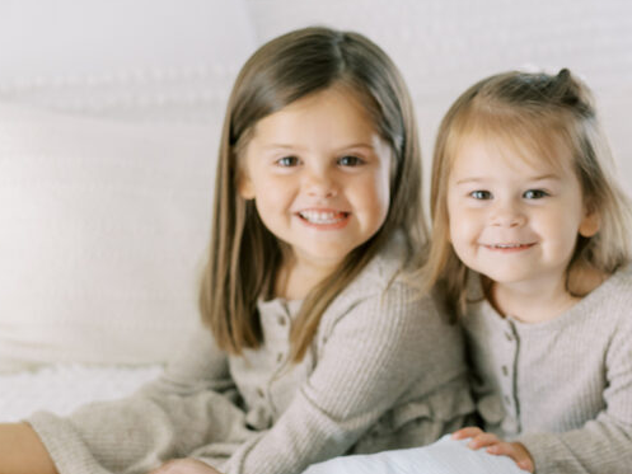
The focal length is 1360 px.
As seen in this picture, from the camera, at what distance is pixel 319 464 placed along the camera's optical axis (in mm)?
1390

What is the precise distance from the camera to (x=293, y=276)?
5.44 ft

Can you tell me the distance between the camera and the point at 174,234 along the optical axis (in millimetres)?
1835

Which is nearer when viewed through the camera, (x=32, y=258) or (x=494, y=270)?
(x=494, y=270)

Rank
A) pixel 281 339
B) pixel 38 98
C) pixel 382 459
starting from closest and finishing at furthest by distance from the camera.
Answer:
1. pixel 382 459
2. pixel 281 339
3. pixel 38 98

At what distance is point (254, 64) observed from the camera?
1.56 meters

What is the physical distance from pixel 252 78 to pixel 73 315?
44 cm

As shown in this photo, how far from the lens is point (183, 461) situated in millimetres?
1329

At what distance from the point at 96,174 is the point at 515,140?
0.66m

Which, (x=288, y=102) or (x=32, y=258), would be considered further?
(x=32, y=258)

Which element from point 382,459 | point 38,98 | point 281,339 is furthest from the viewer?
point 38,98

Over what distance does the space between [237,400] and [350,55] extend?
1.52ft

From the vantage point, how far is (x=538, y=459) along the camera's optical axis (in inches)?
55.7

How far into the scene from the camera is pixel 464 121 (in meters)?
1.45

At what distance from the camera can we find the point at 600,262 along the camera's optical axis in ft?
4.90

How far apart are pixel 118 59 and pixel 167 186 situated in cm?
26

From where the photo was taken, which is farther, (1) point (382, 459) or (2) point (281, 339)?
(2) point (281, 339)

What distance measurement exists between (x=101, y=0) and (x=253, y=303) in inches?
23.9

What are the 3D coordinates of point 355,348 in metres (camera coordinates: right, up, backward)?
(0.04, -0.12, -1.51)

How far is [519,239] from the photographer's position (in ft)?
4.66

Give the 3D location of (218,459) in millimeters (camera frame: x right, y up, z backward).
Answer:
(-113, -257, -1575)

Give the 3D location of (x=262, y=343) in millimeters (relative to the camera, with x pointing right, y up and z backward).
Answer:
(-65, -130, -1662)

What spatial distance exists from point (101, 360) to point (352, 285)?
419mm
